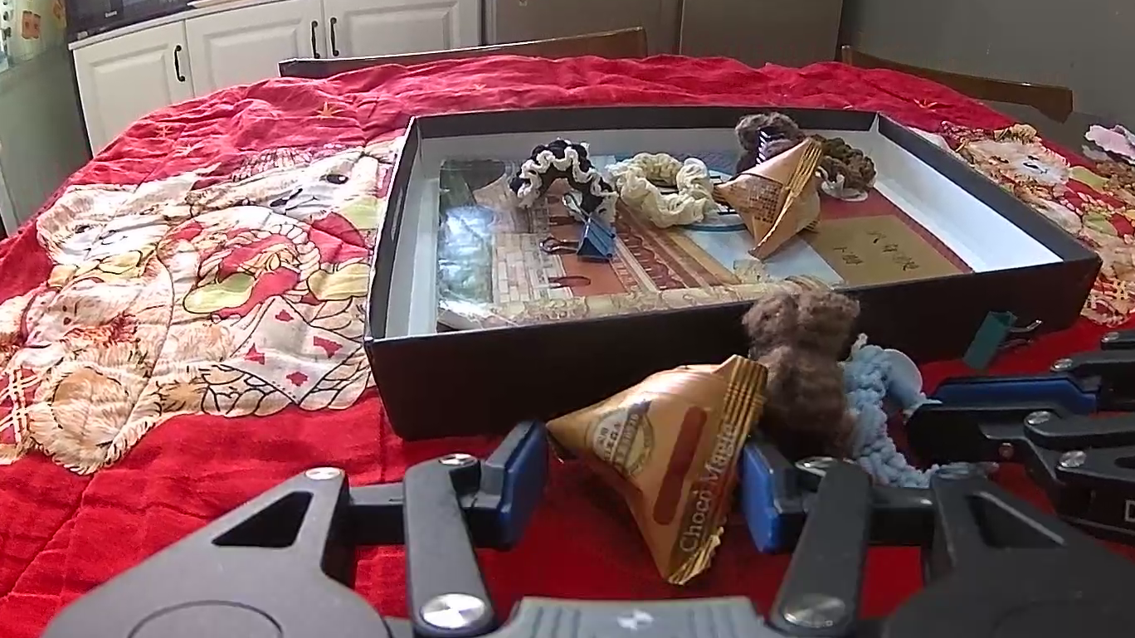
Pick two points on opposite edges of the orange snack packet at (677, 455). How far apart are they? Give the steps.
Real span ≈ 4.1 cm
Edges: (625, 497), (764, 387)
Span in pixels = sqrt((764 - 625)^2 + (497 - 387)^2) = 177 px
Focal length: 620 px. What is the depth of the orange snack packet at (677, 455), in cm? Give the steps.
Depth = focal length * real span / span in pixels = 620 * 4.1 / 177 = 14.4 cm
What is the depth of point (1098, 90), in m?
0.87
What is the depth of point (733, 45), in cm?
146.1
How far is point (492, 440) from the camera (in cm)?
18.9
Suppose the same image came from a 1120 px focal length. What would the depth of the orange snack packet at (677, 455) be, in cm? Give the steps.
Depth = focal length * real span / span in pixels = 1120 * 4.1 / 177 = 25.9 cm
